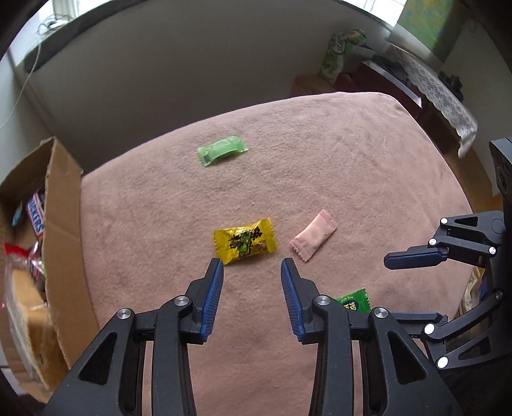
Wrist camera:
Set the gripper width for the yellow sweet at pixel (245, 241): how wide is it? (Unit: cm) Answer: 2.5
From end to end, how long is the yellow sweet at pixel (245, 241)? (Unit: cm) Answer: 4.9
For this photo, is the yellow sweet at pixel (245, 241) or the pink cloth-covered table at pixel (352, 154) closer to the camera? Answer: yellow sweet
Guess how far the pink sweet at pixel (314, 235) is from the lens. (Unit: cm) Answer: 16.6
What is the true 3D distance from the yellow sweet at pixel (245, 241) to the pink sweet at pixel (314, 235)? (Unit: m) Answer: 0.061
